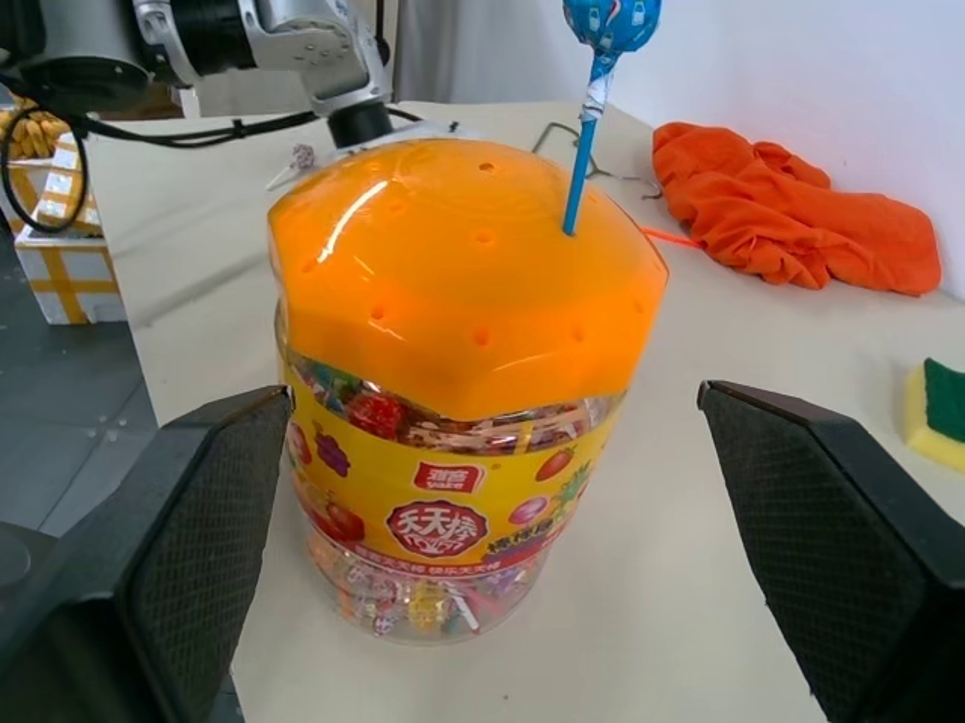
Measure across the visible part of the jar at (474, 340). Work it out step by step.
True size ~ 21.3 cm
Endpoints: (459, 138), (496, 622)
Size in the image = sqrt((496 - 459)**2 + (622 - 138)**2) = 485 px
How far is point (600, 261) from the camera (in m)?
0.182
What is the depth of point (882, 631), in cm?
6.0
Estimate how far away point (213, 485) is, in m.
0.071
